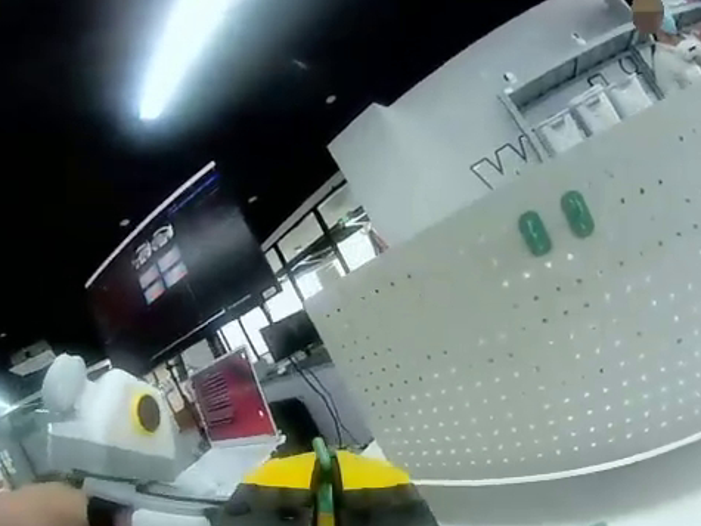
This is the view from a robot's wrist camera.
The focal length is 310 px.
In terms of distance to the camera, between the surface at 282,349 and the surface at 269,296 the larger belongs to the surface at 282,349.
Depth-wise, of the surface at 306,364 and the surface at 534,90, the nearer is the surface at 534,90.
Measured from the camera, the surface at 320,432 is 2.52 m away.
A straight line from the surface at 320,432 to the surface at 269,296 would be 2.38 m long.
From the surface at 534,90 to the surface at 440,198 it is 1.33 m.
The distance between the lens and the surface at 440,198 is 2.73 m.
